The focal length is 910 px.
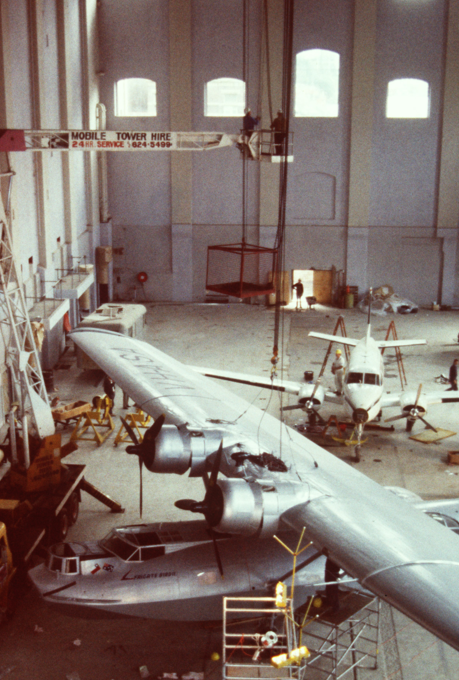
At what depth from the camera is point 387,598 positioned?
12659 mm

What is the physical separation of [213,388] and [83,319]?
1334 cm

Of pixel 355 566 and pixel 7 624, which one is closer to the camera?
pixel 355 566

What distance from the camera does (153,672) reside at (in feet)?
52.3

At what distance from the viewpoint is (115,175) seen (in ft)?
145

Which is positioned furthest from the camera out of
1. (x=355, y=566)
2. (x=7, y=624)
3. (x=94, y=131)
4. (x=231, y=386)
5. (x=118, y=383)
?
(x=231, y=386)

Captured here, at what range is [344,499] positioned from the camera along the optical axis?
1596cm

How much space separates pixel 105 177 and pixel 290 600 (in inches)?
1266

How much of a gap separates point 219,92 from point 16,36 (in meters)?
14.6

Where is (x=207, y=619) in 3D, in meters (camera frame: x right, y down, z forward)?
(-0.41, 5.26, 16.83)

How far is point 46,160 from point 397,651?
22944 mm

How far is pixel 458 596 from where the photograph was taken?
479 inches

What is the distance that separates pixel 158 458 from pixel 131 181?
1152 inches

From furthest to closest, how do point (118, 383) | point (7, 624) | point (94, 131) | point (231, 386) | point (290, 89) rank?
point (290, 89) → point (231, 386) → point (94, 131) → point (118, 383) → point (7, 624)

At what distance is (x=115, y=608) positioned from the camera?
16274mm

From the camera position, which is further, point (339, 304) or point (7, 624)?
point (339, 304)

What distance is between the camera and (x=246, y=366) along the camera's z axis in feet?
111

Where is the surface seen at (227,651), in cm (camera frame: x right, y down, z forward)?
(-4, 587, 1680)

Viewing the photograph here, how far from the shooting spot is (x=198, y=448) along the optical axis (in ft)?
55.7

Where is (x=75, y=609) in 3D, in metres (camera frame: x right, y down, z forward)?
(-2.80, 4.92, 16.27)

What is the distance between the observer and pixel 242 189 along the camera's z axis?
43.5 m

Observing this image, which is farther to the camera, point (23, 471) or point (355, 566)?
point (23, 471)

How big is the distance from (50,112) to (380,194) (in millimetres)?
16714
